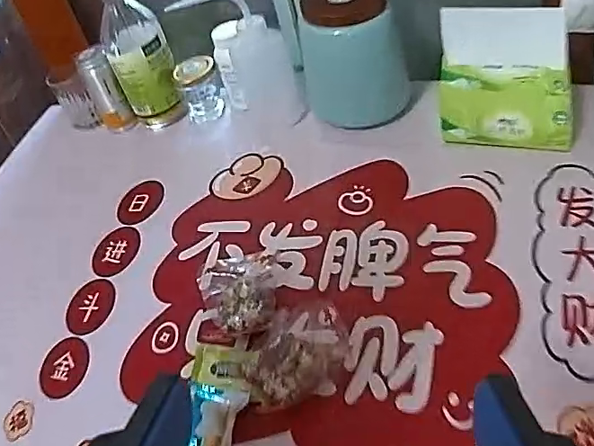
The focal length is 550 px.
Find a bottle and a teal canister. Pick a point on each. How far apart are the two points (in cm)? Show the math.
Bottle: at (142, 63), depth ≈ 57.6 cm
Teal canister: at (357, 79), depth ≈ 52.5 cm
Gap across the image ≈ 24.4 cm
Depth gap = 57.6 - 52.5 = 5.1 cm
Total distance = √(gap across the image² + depth gap²) = √(24.4² + 5.1²) = 24.9 cm
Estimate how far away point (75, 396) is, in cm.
42.3
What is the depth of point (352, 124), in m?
0.567
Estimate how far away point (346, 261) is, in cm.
46.5
